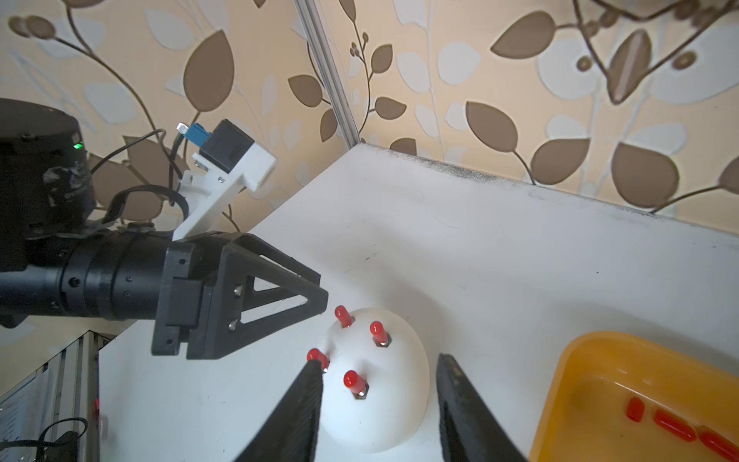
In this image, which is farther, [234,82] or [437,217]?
[234,82]

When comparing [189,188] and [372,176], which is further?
[372,176]

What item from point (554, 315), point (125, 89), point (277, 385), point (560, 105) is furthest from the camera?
point (125, 89)

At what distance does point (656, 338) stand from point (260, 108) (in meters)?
0.75

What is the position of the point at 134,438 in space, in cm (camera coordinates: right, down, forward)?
(-33.4, 27.5, 35.9)

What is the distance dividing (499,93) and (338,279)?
39.5 cm

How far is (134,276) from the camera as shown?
0.17 meters

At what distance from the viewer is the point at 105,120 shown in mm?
447

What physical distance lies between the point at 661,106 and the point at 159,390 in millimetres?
775

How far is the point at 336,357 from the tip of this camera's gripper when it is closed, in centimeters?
15.8

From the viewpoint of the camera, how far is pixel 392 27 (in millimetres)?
495

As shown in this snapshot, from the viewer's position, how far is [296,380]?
81 millimetres

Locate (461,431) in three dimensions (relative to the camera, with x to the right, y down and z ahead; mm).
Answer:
(20, 45, 61)

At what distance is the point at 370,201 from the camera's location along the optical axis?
22.08 inches

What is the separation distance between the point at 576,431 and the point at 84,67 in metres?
0.79

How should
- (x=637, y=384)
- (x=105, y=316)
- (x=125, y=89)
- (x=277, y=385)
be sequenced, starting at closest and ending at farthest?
(x=105, y=316) < (x=637, y=384) < (x=277, y=385) < (x=125, y=89)

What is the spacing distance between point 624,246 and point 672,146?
0.419 feet

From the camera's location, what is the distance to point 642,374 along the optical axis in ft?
0.76

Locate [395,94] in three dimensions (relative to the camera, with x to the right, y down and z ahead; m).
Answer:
(0.046, -0.275, 0.582)

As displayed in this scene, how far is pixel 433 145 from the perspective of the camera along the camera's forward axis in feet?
1.94

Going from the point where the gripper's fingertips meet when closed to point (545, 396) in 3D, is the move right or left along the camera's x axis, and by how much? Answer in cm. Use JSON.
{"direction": "right", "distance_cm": 17.2}

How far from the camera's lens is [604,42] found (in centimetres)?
31.0

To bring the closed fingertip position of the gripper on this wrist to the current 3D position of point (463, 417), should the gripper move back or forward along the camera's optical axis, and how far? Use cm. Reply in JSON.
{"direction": "back", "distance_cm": 3.5}

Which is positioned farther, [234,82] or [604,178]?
[234,82]

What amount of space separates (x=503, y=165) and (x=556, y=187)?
9.7cm

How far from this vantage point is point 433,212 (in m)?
0.48

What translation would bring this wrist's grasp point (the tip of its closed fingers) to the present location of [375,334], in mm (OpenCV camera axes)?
(0, 44, 147)
